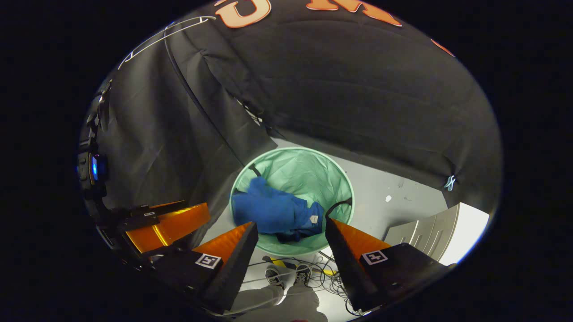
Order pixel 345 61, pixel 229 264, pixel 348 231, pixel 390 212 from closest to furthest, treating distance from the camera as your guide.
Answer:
pixel 229 264 < pixel 348 231 < pixel 345 61 < pixel 390 212

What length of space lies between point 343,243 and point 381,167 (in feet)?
2.131

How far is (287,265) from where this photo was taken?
47.1cm

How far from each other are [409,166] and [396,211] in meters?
0.249

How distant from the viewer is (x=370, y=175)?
1.999 ft

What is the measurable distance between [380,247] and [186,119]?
69.4 cm

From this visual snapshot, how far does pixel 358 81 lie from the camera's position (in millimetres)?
320

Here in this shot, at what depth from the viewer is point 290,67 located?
0.363 metres

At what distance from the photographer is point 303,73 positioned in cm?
37.1

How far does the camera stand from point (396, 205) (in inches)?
20.01

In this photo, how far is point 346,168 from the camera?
653mm

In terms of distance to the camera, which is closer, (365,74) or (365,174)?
(365,74)

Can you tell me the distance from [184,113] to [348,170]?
31.17 inches

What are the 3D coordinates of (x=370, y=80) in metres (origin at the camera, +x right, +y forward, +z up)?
(0.240, 0.296, 0.275)

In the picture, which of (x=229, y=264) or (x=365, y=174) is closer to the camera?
(x=229, y=264)

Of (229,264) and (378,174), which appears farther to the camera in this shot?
(378,174)

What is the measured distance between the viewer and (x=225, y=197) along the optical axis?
765 mm

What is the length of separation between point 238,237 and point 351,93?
1.610 feet

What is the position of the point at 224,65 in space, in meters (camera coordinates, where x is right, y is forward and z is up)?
(-0.249, 0.398, 0.445)

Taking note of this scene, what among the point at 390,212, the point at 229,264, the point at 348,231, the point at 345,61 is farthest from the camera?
the point at 390,212

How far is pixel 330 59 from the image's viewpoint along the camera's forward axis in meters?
0.287

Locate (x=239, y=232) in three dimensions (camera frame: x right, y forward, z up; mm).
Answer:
(-48, 123, -77)

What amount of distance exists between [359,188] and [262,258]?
1.850ft
